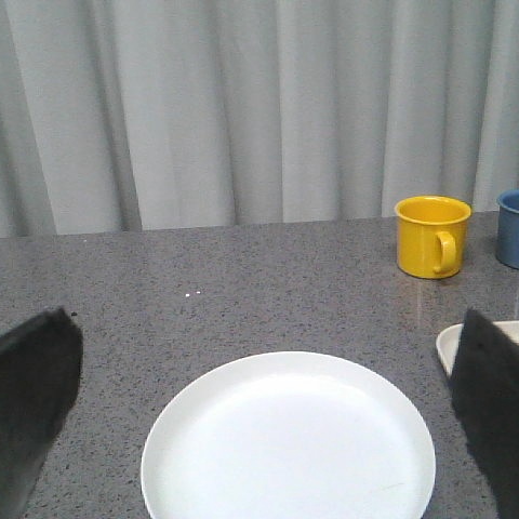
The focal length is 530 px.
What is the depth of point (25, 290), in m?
0.619
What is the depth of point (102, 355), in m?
0.492
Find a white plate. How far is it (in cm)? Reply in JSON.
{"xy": [283, 435], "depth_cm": 38.6}
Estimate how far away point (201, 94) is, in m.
0.687
